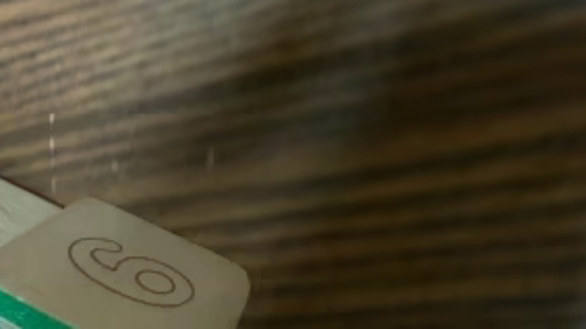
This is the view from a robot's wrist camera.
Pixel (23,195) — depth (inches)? 4.0 inches.
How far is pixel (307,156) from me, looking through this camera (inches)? 3.6 inches.
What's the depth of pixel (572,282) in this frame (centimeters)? 8.8 centimeters.
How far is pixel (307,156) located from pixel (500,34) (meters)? 0.028 meters.
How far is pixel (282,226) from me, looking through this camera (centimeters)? 9.5 centimeters.
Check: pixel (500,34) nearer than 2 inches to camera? No.
